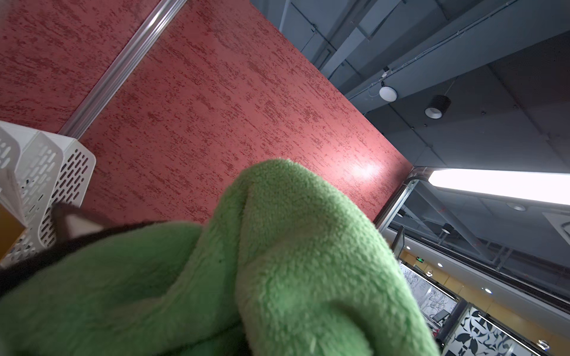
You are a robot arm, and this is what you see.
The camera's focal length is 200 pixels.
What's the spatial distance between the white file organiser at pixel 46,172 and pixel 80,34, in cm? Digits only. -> 31.2
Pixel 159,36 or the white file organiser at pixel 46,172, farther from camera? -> pixel 159,36
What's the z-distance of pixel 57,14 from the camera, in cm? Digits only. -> 40.3
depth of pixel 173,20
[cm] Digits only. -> 63.6
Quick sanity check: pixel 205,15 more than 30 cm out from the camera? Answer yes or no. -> Yes
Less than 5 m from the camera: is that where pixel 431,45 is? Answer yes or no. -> Yes
